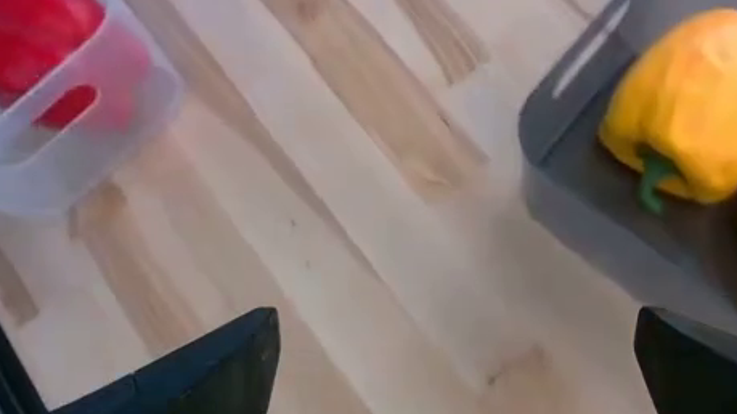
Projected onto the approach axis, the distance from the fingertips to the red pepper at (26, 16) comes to 178mm.
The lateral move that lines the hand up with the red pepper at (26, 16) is 203mm to the left.
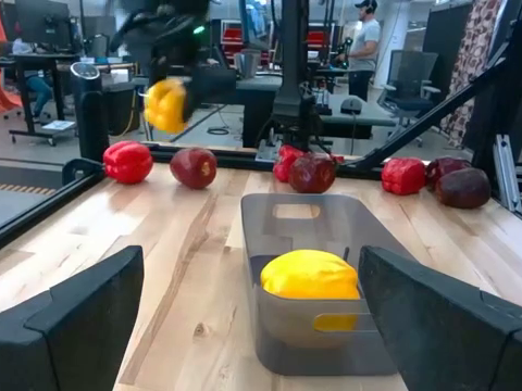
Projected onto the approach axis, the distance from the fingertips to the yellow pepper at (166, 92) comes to 425mm.
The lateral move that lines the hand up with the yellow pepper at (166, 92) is 89mm to the left.
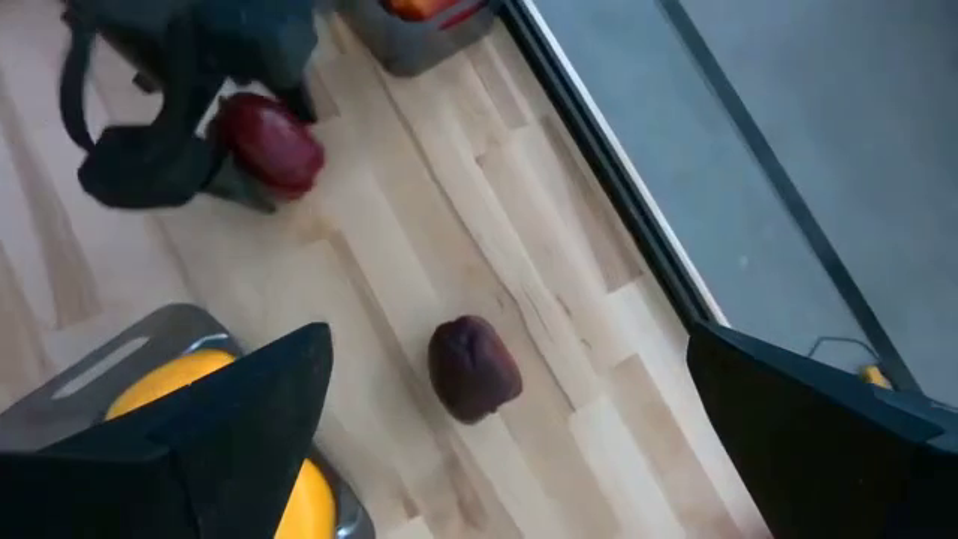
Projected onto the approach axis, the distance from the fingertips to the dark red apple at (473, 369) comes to 196mm.
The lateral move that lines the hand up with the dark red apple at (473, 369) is 14mm to the left.
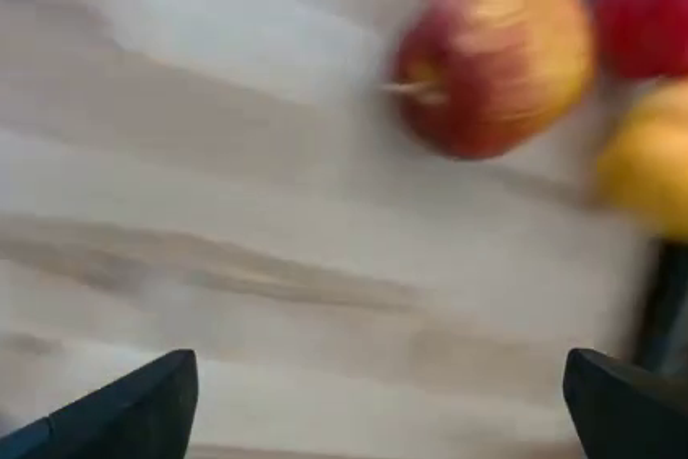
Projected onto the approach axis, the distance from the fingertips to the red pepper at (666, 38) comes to 175mm.
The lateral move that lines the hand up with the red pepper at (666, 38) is 139mm to the right.
